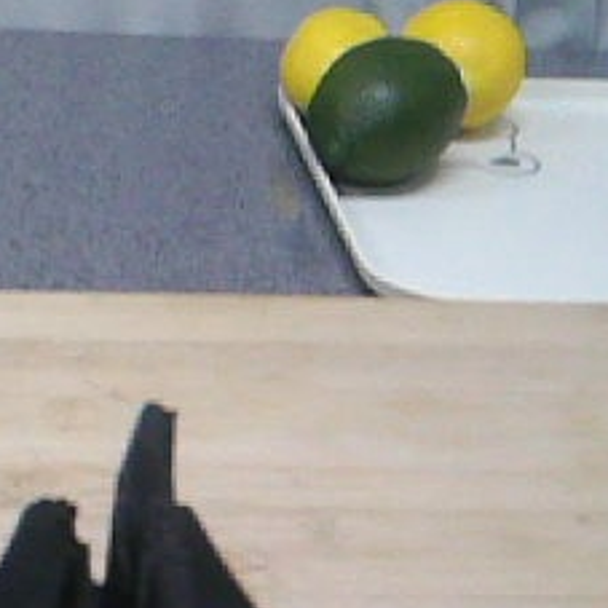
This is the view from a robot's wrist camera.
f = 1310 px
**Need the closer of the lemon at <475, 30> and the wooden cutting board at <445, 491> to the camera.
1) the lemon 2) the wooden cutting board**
2

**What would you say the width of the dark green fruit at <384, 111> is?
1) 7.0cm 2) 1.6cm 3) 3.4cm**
1

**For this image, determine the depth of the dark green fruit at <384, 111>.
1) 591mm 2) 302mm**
1

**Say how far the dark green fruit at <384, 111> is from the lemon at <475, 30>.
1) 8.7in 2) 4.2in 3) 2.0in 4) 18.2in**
2

